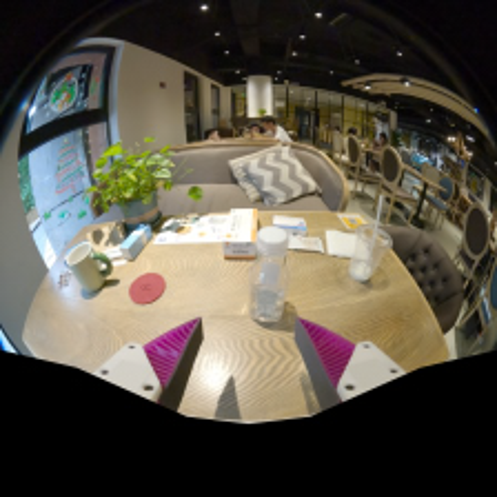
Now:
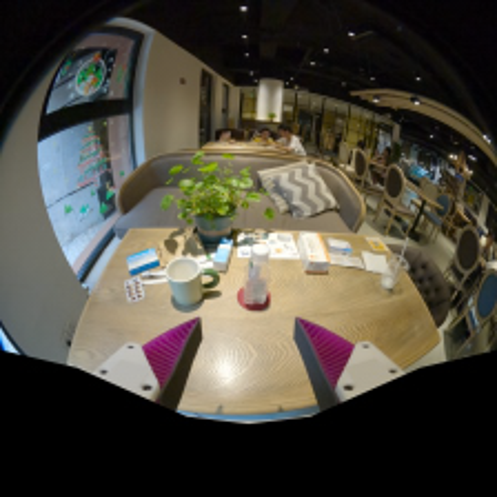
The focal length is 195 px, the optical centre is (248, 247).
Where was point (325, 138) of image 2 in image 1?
[323, 133]
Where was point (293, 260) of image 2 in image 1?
[215, 244]
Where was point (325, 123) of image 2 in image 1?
[321, 117]
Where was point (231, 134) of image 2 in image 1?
[218, 132]
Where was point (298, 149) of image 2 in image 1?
[284, 140]
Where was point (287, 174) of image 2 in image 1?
[257, 159]
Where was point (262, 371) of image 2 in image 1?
hidden
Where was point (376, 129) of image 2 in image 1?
[373, 119]
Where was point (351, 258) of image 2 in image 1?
[306, 239]
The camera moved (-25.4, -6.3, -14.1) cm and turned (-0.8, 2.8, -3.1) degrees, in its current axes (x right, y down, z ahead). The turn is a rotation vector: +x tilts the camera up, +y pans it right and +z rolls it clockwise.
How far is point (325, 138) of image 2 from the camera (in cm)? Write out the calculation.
Match in image 1: (323, 133)
Lens distortion: too large to triangulate
Depth: about 515.6 cm
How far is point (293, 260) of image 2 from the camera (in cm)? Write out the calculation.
Match in image 1: (215, 244)
Lens distortion: small
Without the rotation = (215, 244) rotated by (0.8, -2.8, 3.1) degrees = (205, 239)
Shift in x = 205 - 293 = -88 px
Pixels from centre = 205 - 248 = -43 px
Depth = (focal length * move right - pixels from centre * move ahead) / shift = (195 * (-25.4) - (-43) * (-14.1)) / (-88) = (-4953 - 606.3) / (-88) = -5559.3 / (-88) = 63.2 cm
